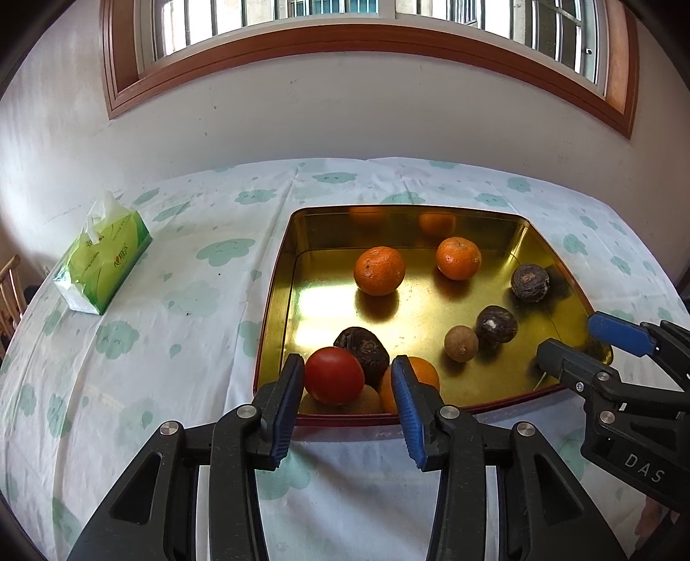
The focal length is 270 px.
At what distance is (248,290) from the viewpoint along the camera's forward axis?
0.225 m

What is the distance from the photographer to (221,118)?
1.557 ft

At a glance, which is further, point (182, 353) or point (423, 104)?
point (423, 104)

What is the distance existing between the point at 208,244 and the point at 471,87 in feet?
1.957

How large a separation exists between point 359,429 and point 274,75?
62.9 centimetres

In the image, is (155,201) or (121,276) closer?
(121,276)

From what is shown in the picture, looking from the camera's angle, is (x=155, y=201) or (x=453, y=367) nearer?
(x=453, y=367)

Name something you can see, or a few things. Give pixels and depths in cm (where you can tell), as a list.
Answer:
- gold tray [280,276]
- green tissue pack [103,258]
- orange [421,373]
- dark wrinkled fruit [362,347]: 15.8 cm
- red tomato [335,375]: 12.4 cm

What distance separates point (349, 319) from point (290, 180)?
0.911 ft

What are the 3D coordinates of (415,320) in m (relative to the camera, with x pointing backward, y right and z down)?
(-0.203, 0.053, 0.022)

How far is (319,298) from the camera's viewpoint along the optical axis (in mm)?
219

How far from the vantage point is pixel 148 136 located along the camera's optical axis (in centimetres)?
47.6

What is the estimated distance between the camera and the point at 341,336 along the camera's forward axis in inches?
6.34

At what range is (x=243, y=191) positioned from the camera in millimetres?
367

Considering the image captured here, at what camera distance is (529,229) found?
0.218 meters

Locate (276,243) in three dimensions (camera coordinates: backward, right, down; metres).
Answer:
(-0.271, -0.074, -0.052)

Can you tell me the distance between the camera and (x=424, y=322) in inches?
7.91

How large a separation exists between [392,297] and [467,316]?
0.066 meters
